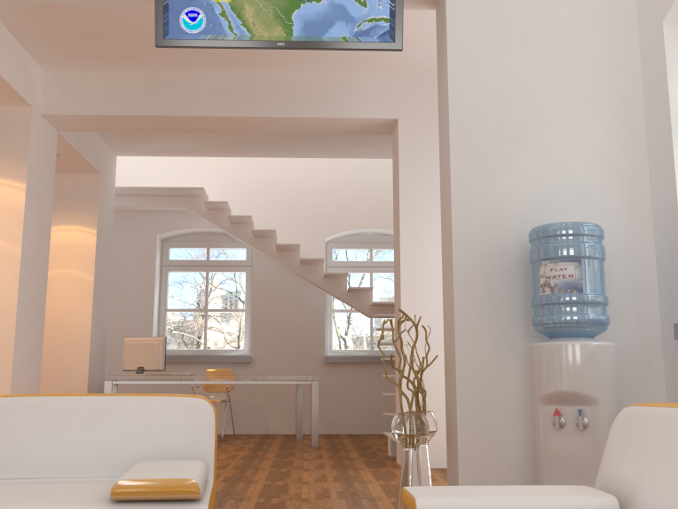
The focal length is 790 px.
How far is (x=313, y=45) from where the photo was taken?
14.4 feet

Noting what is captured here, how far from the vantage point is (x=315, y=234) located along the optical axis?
10788 mm

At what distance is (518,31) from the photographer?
4.52 metres

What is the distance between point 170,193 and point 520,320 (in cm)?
654

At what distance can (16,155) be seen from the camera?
6577 millimetres

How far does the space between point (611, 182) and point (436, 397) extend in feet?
9.22

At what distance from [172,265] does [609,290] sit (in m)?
7.67

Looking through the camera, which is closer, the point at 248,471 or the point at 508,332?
the point at 508,332

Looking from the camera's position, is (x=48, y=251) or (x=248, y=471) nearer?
(x=248, y=471)

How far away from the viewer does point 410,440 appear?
413 centimetres

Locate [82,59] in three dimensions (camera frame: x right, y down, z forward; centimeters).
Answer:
(-218, -167, 664)

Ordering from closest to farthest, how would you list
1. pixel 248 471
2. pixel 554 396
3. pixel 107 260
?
pixel 554 396 → pixel 248 471 → pixel 107 260

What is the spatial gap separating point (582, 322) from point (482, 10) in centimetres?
191

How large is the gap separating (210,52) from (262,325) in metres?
4.83

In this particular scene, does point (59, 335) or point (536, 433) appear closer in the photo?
point (536, 433)

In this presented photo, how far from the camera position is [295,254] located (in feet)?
33.0

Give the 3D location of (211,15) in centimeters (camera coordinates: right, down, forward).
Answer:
(-71, -133, 435)

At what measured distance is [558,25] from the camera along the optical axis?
14.9 feet

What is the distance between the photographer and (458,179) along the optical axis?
14.3ft

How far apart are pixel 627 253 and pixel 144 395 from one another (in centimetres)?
272

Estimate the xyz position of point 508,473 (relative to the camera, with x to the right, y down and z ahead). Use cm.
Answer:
(88, 113, 413)

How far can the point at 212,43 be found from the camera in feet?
14.3

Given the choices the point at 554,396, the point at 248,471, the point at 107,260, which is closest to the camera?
the point at 554,396
